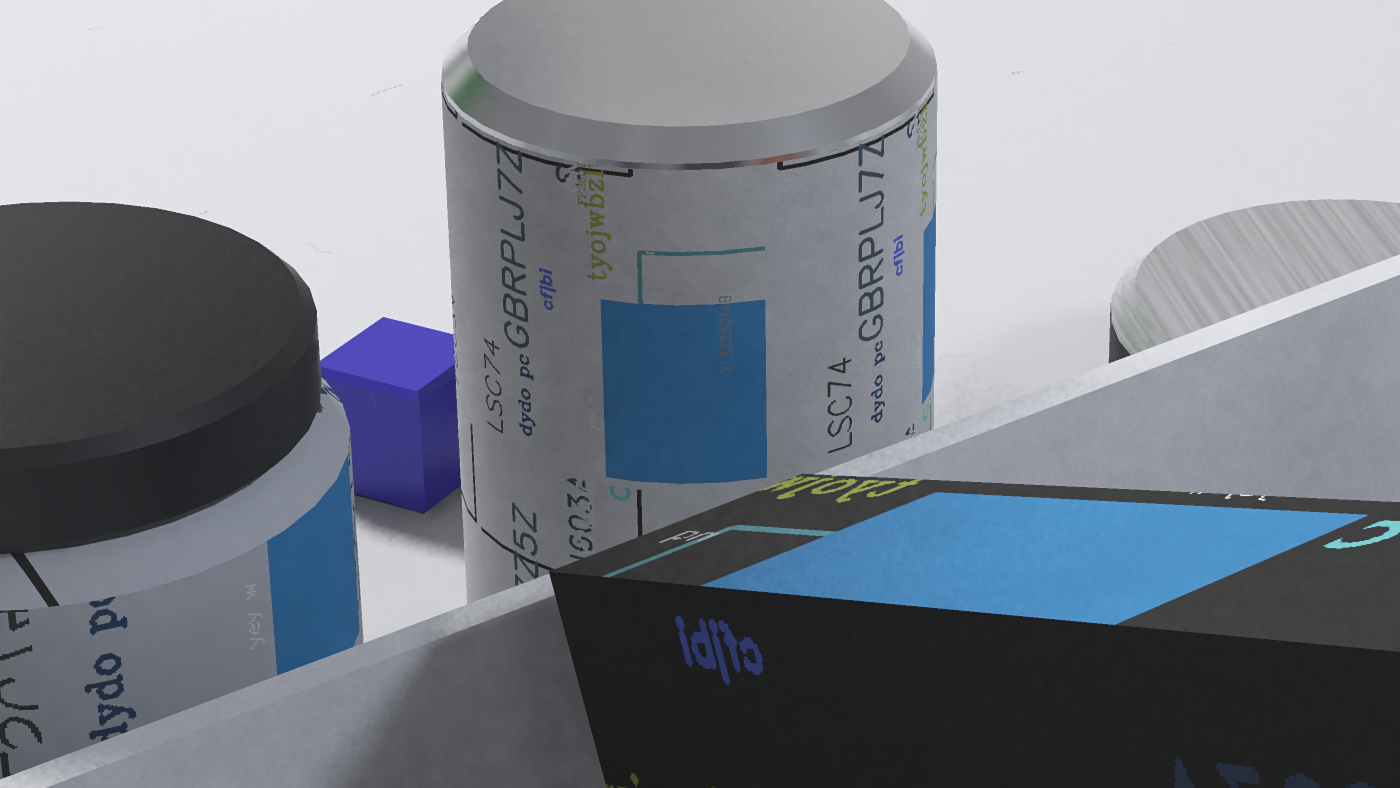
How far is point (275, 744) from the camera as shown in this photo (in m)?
0.50

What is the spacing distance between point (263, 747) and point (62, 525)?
37 mm

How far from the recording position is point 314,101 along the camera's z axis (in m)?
0.86

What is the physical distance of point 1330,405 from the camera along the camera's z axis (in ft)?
1.98

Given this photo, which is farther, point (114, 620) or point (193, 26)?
point (193, 26)

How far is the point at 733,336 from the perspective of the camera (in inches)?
22.77

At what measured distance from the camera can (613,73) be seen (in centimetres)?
58.5

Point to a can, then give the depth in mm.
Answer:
(680, 260), 572 mm

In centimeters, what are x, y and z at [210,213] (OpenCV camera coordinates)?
(-9.9, -3.6, 80.9)

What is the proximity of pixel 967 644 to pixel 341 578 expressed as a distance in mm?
136

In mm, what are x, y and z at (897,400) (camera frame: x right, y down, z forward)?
(30, 1, 600)

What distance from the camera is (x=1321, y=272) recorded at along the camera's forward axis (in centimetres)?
69.5

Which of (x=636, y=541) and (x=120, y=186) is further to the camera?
(x=120, y=186)

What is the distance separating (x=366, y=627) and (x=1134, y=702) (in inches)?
10.94

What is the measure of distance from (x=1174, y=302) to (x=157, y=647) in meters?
0.24

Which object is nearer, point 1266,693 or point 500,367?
point 1266,693

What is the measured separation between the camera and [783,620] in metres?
0.45

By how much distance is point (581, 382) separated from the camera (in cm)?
58.5
